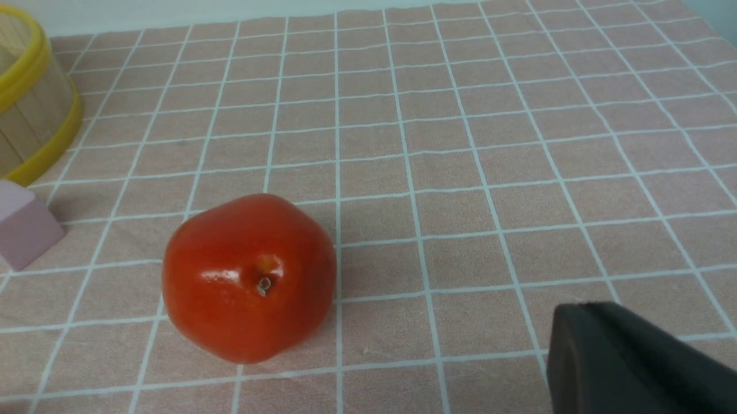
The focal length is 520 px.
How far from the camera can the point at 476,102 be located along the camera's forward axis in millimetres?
396

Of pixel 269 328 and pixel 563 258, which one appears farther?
pixel 563 258

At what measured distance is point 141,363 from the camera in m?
0.26

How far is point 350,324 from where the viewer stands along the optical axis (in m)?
0.27

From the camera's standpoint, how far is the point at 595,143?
350 millimetres

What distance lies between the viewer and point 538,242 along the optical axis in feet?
0.96

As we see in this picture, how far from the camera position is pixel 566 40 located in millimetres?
450

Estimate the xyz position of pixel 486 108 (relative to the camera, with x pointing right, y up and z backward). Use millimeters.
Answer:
(79, 80, -389)

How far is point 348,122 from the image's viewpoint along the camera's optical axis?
39.1cm

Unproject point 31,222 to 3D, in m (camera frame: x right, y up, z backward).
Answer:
(-0.201, -0.004, -0.303)

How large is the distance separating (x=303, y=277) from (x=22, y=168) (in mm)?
265

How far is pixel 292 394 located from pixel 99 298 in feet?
0.42

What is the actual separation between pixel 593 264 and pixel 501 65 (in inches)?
8.40

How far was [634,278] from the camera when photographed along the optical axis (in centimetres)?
27.2

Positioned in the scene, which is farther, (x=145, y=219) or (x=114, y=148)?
(x=114, y=148)

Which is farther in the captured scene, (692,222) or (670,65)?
(670,65)

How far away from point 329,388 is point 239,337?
0.05 metres

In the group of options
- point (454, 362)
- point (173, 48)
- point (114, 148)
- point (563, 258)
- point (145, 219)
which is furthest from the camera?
point (173, 48)

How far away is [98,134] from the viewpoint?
406 mm

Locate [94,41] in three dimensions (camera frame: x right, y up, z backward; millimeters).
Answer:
(-284, 175, -524)

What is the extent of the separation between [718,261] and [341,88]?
28.8 centimetres

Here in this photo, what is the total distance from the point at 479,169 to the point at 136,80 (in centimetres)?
31.6

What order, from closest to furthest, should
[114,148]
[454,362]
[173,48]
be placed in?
[454,362] < [114,148] < [173,48]
